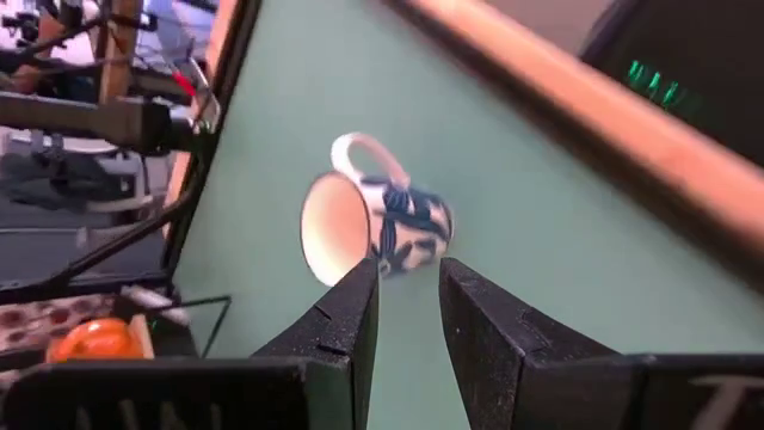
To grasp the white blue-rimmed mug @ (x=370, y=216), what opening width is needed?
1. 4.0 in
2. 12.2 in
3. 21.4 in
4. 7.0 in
1
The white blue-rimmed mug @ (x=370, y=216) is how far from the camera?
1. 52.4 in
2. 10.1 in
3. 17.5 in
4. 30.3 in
2
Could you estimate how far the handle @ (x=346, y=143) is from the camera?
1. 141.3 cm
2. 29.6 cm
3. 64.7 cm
2
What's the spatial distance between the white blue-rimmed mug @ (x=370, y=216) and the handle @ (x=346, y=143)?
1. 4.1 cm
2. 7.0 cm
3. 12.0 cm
2
